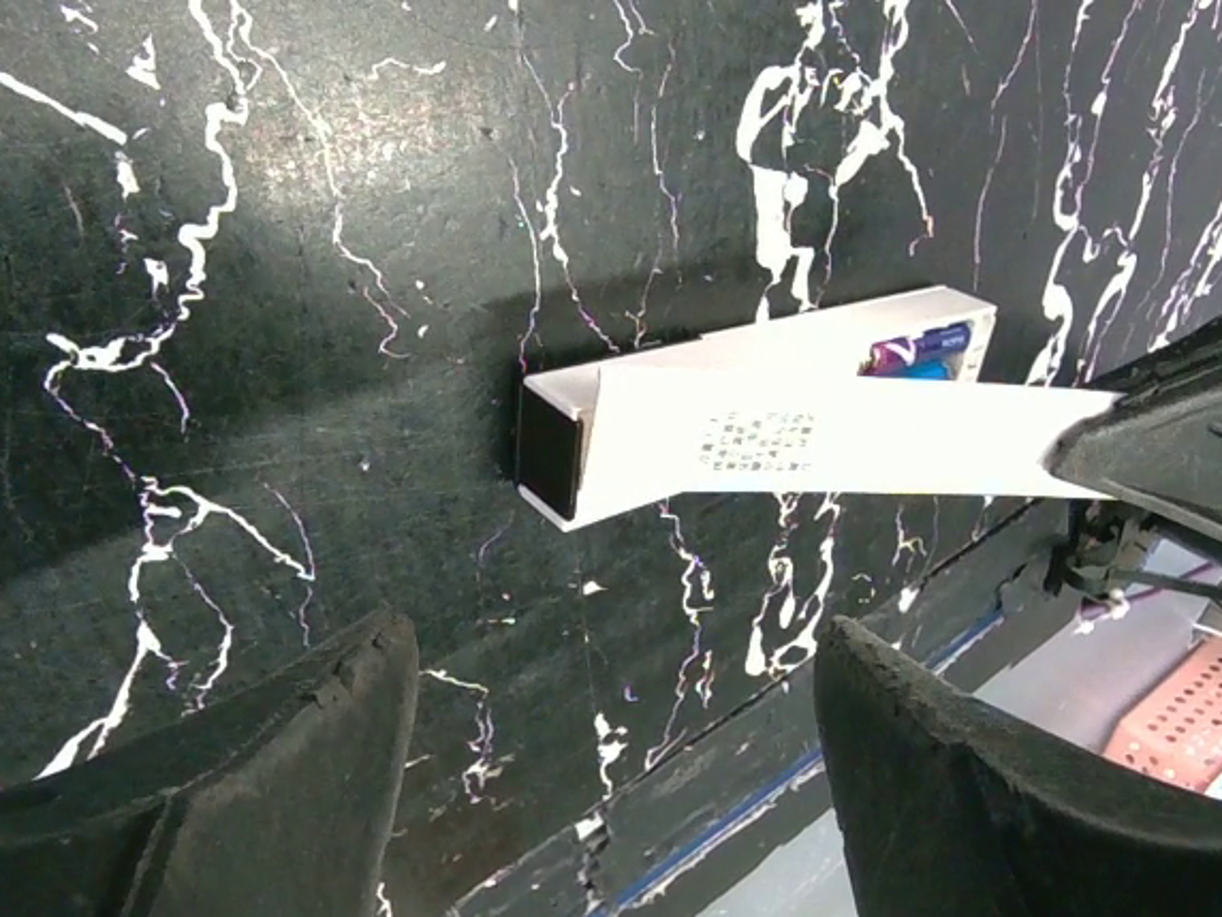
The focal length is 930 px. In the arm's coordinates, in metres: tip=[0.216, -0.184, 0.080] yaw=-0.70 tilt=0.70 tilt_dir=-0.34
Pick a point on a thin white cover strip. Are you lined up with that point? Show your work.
Thin white cover strip: at (806, 439)
Where the gripper would land, going straight down: (414, 454)
Error right in the picture ≈ 0.069 m
Error up in the picture ≈ 0.000 m
Picture right, in the arm's axes = (cos(yaw), sin(yaw)) = (cos(-0.70), sin(-0.70)) = (0.765, -0.644)
Picture up, in the arm's axes = (-sin(yaw), cos(yaw)) = (0.644, 0.765)
Move = error right * picture right + error up * picture up = 0.069 * (0.765, -0.644) + 0.000 * (0.644, 0.765) = (0.053, -0.044) m
Target = tip + move = (0.216, -0.184) + (0.053, -0.044) = (0.269, -0.228) m
Length of the move = sqrt(0.053^2 + (-0.044)^2) = 0.069 m
Lined up (within 0.02 m)? 0.069 >= 0.02, so no
